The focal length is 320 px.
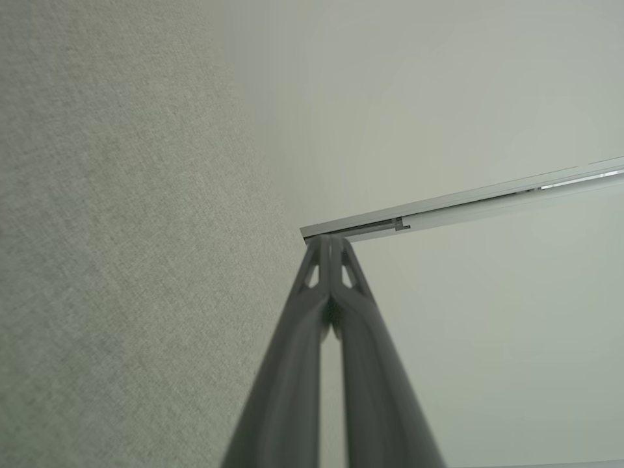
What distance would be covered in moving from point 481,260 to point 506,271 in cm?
6.7

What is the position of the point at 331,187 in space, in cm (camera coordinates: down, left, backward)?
(-10.8, -4.5, -73.2)

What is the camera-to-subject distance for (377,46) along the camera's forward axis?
1.899ft

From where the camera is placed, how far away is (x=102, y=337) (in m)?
0.159

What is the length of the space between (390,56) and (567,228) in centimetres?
54.0

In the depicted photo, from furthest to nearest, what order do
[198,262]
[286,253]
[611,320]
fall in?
[611,320] > [286,253] > [198,262]

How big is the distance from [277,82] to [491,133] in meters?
0.447

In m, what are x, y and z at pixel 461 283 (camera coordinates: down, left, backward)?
(0.126, -0.379, -0.783)

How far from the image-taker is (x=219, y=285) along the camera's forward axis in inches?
9.71

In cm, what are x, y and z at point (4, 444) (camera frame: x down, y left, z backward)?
(7.7, 11.2, -11.9)

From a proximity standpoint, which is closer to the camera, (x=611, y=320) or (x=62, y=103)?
(x=62, y=103)

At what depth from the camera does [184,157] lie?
0.794 ft

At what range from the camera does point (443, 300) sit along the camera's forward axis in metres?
0.818

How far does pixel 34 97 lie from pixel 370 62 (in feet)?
1.876

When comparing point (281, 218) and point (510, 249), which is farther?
point (510, 249)

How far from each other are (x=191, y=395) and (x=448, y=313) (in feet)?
2.558

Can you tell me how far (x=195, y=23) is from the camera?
0.307m

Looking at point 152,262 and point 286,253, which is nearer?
point 152,262

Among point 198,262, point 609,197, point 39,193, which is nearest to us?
point 39,193

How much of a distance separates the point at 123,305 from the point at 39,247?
0.047m

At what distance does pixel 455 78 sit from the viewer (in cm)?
57.7

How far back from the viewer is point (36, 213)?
0.144 meters

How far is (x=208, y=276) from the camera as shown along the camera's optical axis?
0.238 meters
